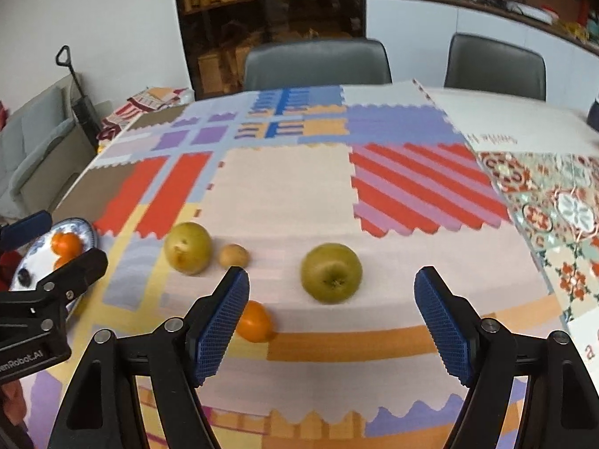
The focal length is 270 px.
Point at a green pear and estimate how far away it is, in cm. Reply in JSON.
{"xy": [331, 273], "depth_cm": 19.2}
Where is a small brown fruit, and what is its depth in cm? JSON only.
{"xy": [234, 256], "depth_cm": 22.7}
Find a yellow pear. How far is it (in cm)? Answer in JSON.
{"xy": [188, 248], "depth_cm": 21.0}
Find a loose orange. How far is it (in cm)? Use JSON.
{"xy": [255, 322], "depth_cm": 17.6}
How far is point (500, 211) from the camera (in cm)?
28.1
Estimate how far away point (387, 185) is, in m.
0.32
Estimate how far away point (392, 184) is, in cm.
32.5
